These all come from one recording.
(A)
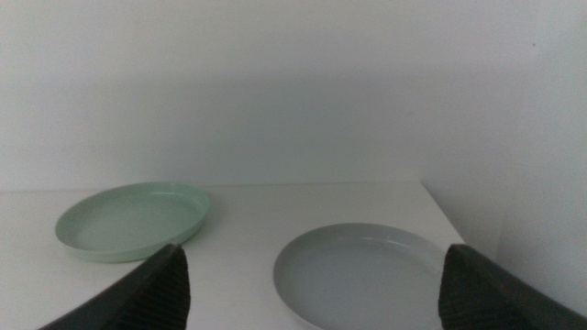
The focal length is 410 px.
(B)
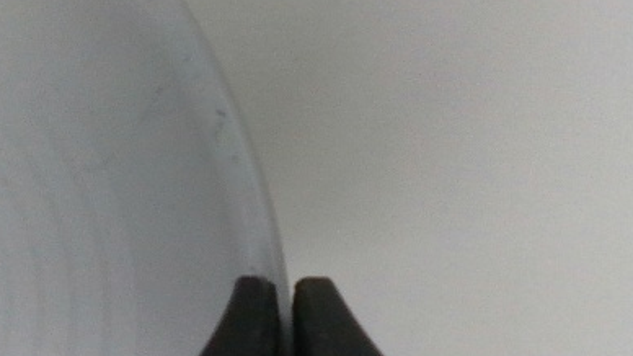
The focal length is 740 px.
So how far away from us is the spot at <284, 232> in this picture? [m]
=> 0.216 m
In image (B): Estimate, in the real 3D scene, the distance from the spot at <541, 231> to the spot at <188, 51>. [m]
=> 0.111 m
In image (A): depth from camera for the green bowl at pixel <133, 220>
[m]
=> 0.541 m
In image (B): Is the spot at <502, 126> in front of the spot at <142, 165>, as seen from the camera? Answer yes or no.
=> No
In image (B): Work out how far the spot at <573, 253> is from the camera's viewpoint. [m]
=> 0.214 m
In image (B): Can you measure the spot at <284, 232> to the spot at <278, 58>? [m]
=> 0.051 m
